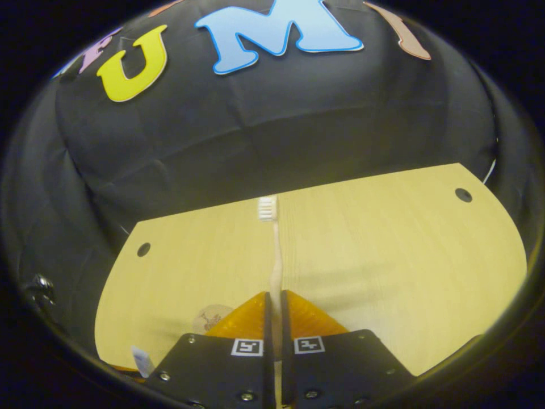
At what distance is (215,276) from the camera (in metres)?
0.292

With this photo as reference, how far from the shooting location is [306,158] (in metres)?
0.430

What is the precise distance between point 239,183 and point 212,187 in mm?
87

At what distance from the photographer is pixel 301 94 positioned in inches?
13.00

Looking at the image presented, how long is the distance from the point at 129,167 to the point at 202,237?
425mm

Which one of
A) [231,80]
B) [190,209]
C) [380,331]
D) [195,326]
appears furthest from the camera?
[190,209]

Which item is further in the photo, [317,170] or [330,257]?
[317,170]

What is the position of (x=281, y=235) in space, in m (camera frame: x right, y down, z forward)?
(0.018, 0.067, 0.342)

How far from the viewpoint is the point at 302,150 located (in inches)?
16.45

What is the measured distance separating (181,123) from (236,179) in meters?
0.237

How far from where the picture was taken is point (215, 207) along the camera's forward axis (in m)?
0.479

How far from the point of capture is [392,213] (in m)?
0.304

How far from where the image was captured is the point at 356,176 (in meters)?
0.445

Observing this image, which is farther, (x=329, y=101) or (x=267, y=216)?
(x=329, y=101)

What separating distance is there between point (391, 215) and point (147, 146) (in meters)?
0.667

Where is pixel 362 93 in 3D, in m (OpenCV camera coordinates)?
(0.202, -0.287, 0.302)

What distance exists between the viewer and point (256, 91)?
0.336 metres
